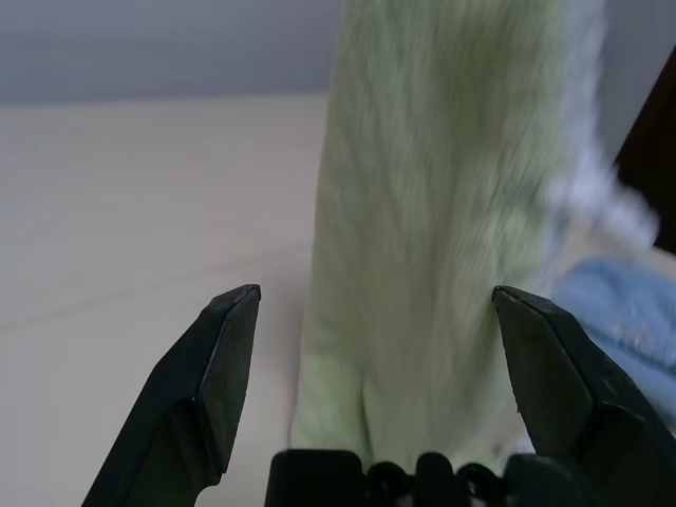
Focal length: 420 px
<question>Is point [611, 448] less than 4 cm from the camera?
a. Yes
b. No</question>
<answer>b</answer>
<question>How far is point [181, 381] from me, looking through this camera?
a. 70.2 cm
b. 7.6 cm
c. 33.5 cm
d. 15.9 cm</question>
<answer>b</answer>
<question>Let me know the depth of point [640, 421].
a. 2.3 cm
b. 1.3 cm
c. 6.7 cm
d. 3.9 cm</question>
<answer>c</answer>
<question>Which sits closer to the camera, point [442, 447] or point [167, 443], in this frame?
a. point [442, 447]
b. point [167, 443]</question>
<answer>b</answer>
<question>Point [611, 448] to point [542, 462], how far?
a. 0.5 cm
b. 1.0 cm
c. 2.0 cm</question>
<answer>c</answer>
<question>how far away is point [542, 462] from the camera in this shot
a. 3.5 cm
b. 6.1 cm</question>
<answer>b</answer>
